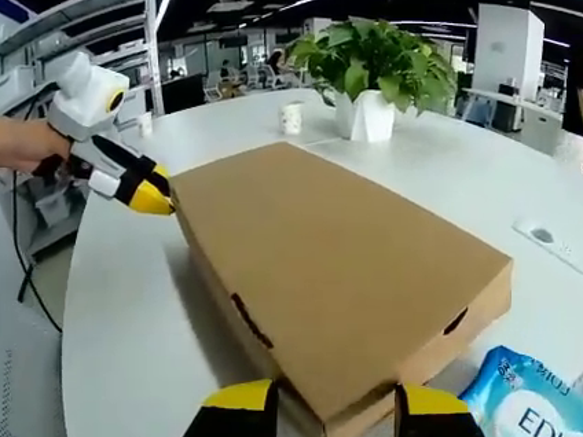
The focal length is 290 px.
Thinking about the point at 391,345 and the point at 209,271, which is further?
the point at 209,271

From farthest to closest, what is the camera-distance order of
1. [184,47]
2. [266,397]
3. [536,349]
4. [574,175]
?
[184,47] > [574,175] > [536,349] > [266,397]

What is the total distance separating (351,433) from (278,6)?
702.5cm

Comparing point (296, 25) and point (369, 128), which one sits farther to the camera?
point (296, 25)

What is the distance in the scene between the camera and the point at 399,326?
4.38 inches

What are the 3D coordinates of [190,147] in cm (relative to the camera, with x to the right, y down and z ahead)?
(-27.5, -19.3, 73.8)

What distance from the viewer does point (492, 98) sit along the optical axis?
254.3 cm

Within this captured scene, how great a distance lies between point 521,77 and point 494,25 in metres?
1.114

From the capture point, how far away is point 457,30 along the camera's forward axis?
4250 mm

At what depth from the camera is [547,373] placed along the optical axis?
0.120 meters

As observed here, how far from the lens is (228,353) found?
0.215 m

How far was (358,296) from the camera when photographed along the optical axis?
0.423 ft

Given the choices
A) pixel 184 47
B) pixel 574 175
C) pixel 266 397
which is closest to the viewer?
pixel 266 397

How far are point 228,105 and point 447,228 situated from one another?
4.505ft

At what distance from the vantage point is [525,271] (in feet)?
0.830

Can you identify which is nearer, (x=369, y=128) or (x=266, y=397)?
(x=266, y=397)

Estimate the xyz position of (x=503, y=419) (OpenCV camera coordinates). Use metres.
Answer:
(0.122, 0.118, 0.106)

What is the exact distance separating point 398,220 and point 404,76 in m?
0.483

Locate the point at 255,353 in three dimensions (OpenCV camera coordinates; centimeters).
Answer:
(-2.0, 6.7, 13.5)

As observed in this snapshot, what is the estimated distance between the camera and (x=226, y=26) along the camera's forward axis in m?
5.578

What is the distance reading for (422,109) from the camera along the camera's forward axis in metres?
0.594

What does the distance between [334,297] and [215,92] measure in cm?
556.0

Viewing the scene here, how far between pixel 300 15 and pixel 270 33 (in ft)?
2.698
